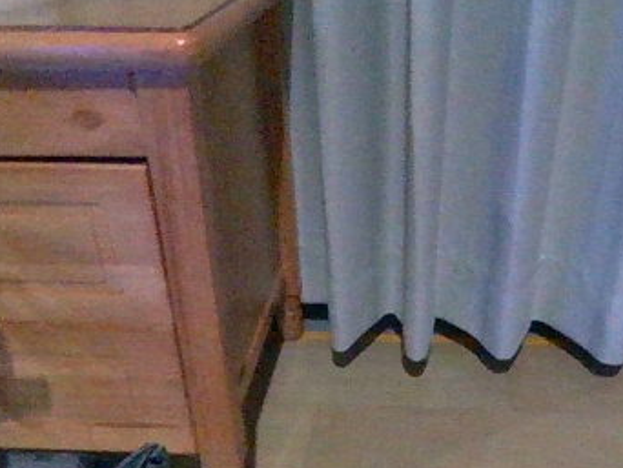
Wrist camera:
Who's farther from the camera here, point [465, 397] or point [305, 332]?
Probably point [305, 332].

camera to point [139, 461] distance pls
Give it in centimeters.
It's 9.4 cm away.

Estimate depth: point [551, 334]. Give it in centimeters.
106.2 cm, roughly.

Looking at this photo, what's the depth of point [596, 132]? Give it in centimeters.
Maybe 82.4 cm.

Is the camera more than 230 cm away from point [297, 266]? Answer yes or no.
No

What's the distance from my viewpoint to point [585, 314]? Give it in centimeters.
91.5 cm from the camera.

